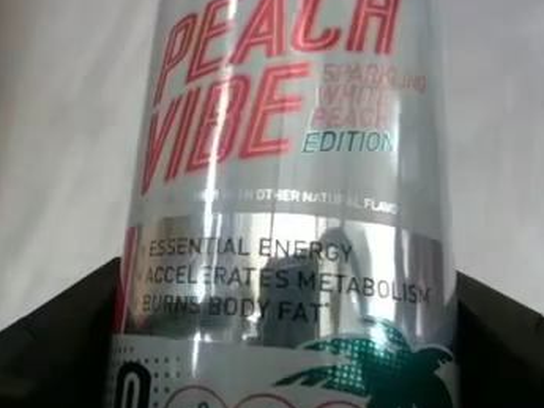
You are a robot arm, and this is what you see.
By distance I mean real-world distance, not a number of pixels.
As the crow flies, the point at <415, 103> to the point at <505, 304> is 3 centimetres.
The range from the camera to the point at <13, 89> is 18 centimetres.
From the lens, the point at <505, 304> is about 9 centimetres away.
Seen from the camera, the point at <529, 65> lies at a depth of 25 centimetres.
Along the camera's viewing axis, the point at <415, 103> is 8 centimetres out.
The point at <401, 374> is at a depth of 7 centimetres.
